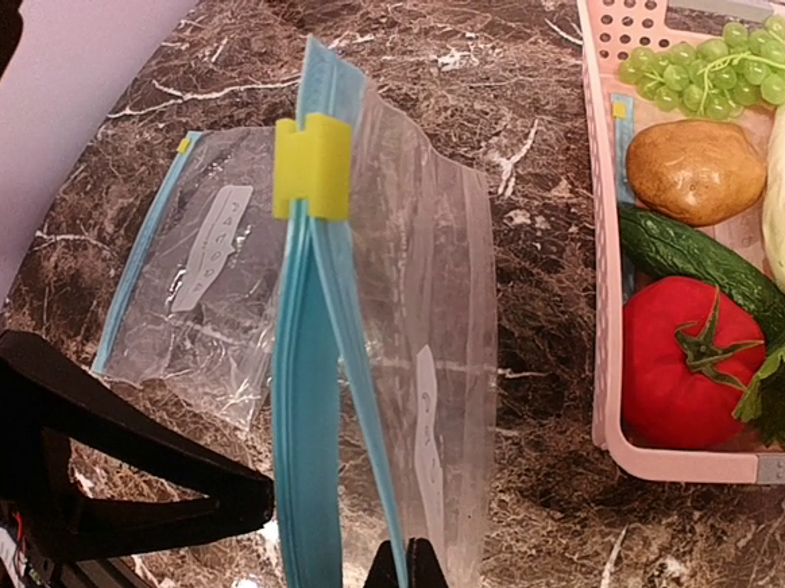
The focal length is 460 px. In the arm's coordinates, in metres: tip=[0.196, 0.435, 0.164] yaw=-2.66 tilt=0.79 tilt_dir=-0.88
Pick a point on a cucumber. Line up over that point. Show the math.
Cucumber: pixel (687, 263)
Where the gripper would land: (466, 509)
Error right in the picture ≈ 0.125 m
Error up in the picture ≈ 0.114 m
Picture right, in the arm's axes = (cos(yaw), sin(yaw)) = (cos(-2.66), sin(-2.66)) = (-0.886, -0.463)
Picture up, in the arm's axes = (-sin(yaw), cos(yaw)) = (0.463, -0.886)
Move = error right * picture right + error up * picture up = 0.125 * (-0.886, -0.463) + 0.114 * (0.463, -0.886) = (-0.058, -0.159) m
Goal = tip + move = (0.196, 0.435) + (-0.058, -0.159) = (0.138, 0.276) m
Length of the move = sqrt((-0.058)^2 + (-0.159)^2) = 0.169 m
Lined up before the move (within 0.02 m)? 0.169 >= 0.02, so no
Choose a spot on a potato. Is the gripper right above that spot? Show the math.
Potato: pixel (693, 170)
Where the gripper would land: (466, 509)
Error right in the picture ≈ 0.137 m
Error up in the picture ≈ 0.161 m
Picture right, in the arm's axes = (cos(yaw), sin(yaw)) = (cos(-2.66), sin(-2.66)) = (-0.886, -0.463)
Picture up, in the arm's axes = (-sin(yaw), cos(yaw)) = (0.463, -0.886)
Move = error right * picture right + error up * picture up = 0.137 * (-0.886, -0.463) + 0.161 * (0.463, -0.886) = (-0.047, -0.206) m
Goal = tip + move = (0.196, 0.435) + (-0.047, -0.206) = (0.149, 0.229) m
Length of the move = sqrt((-0.047)^2 + (-0.206)^2) = 0.211 m
Lined up (within 0.02 m)? 0.211 >= 0.02, so no
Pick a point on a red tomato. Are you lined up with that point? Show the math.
Red tomato: pixel (680, 358)
Where the gripper would land: (466, 509)
Error right in the picture ≈ 0.100 m
Error up in the picture ≈ 0.059 m
Picture right, in the arm's axes = (cos(yaw), sin(yaw)) = (cos(-2.66), sin(-2.66)) = (-0.886, -0.463)
Picture up, in the arm's axes = (-sin(yaw), cos(yaw)) = (0.463, -0.886)
Move = error right * picture right + error up * picture up = 0.100 * (-0.886, -0.463) + 0.059 * (0.463, -0.886) = (-0.061, -0.099) m
Goal = tip + move = (0.196, 0.435) + (-0.061, -0.099) = (0.135, 0.336) m
Length of the move = sqrt((-0.061)^2 + (-0.099)^2) = 0.116 m
Lined up (within 0.02 m)? 0.116 >= 0.02, so no
